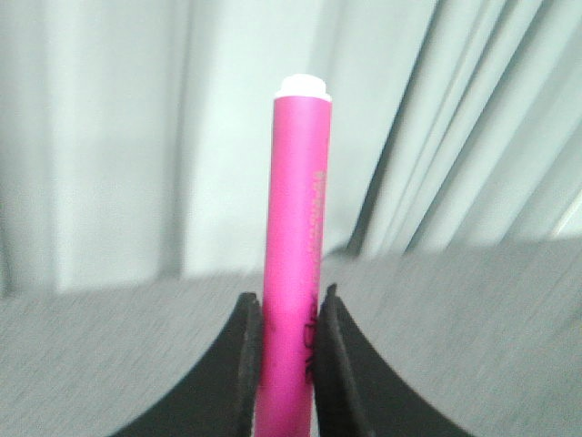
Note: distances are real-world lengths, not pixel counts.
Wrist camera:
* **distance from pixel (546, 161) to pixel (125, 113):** 21 in
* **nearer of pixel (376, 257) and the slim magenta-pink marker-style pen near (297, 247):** the slim magenta-pink marker-style pen near (297, 247)
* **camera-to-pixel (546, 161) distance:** 24 in
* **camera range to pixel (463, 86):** 19 in
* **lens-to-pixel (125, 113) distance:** 13 in
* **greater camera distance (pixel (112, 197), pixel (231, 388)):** pixel (112, 197)
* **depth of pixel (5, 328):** 14 in
